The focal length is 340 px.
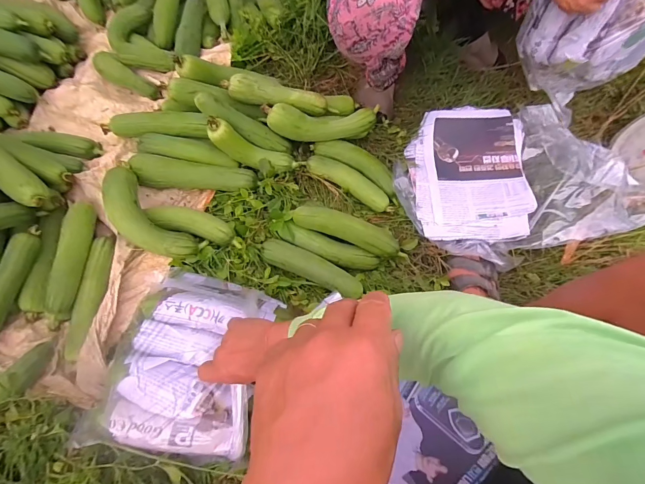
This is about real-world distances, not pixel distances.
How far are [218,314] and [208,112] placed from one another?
42.5cm

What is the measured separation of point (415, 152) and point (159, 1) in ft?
2.431

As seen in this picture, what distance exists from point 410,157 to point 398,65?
224 millimetres

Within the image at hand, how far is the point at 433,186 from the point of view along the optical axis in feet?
2.571

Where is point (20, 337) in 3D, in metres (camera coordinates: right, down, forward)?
(-0.579, 0.183, 0.663)

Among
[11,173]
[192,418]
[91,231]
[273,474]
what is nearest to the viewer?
[273,474]

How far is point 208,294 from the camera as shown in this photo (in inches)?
23.06

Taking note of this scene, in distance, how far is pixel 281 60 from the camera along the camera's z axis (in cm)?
89.5

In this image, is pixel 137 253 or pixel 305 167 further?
pixel 305 167

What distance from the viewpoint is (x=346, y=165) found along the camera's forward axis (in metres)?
0.797

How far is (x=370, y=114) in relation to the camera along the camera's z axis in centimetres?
79.1

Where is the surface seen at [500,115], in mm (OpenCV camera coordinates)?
(421, -298, 814)

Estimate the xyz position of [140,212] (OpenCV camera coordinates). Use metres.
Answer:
(-0.361, -0.058, 0.683)

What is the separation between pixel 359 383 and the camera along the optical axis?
18.1cm

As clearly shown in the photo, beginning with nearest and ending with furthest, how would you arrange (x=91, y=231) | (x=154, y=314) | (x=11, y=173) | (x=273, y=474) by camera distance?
(x=273, y=474) → (x=154, y=314) → (x=11, y=173) → (x=91, y=231)

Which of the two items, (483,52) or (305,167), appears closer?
(305,167)

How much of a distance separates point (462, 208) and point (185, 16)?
2.728 ft

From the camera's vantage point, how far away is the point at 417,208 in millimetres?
767

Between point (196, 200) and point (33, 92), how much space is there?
45.9cm

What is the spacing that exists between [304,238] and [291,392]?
1.795 feet

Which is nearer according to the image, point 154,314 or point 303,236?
point 154,314

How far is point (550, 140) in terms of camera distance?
778mm

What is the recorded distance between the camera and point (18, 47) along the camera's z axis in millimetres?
754
